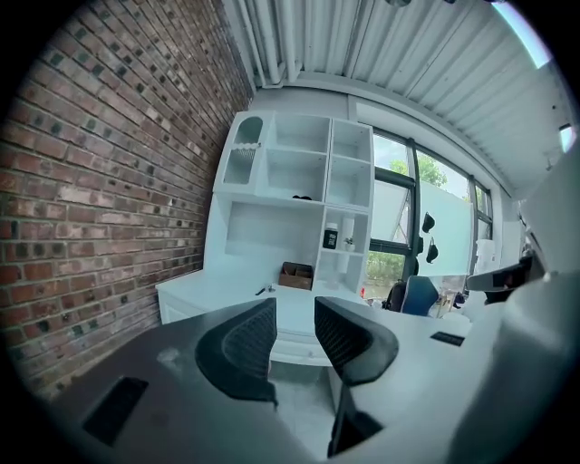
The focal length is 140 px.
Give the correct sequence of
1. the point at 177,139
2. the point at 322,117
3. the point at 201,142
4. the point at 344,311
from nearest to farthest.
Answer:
the point at 344,311, the point at 177,139, the point at 201,142, the point at 322,117

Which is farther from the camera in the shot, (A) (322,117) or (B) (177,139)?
(A) (322,117)

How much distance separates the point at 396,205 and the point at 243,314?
185.6cm

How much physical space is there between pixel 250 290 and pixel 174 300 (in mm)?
338

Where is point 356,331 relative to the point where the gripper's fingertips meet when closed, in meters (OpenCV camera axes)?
(0.024, -0.004, -0.054)

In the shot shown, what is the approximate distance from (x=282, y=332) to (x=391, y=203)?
1.694 metres

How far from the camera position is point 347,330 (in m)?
0.062

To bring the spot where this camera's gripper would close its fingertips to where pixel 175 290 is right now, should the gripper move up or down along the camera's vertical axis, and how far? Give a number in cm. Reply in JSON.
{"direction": "down", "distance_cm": 18.9}

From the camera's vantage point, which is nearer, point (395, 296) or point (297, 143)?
point (297, 143)

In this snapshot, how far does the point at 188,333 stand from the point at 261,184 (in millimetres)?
856

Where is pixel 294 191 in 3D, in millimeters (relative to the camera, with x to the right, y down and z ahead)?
(22, -299, 986)

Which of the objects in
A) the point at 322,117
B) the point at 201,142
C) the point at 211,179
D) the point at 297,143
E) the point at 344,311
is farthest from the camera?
the point at 297,143

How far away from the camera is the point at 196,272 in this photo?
0.682 meters

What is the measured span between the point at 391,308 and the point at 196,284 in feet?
5.390

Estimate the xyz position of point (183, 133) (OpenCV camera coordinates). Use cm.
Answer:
(-57.9, -52.6, 52.1)

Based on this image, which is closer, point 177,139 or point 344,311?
point 344,311

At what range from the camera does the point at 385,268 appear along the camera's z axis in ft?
4.434

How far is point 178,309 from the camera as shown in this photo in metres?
0.414

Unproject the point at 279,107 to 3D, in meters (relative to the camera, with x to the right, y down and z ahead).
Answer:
(-0.124, -1.239, 1.077)

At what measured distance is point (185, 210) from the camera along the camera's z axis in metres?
0.688

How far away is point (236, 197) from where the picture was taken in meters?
0.843

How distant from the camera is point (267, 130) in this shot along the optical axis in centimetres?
74.0

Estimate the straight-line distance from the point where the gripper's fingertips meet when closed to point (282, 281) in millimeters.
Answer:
687

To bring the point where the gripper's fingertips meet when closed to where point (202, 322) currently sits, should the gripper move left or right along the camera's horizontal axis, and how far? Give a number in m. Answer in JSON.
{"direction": "left", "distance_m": 0.054}

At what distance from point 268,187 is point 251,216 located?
273 millimetres

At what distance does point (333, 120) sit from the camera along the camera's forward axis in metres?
0.736

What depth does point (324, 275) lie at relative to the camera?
3.068ft
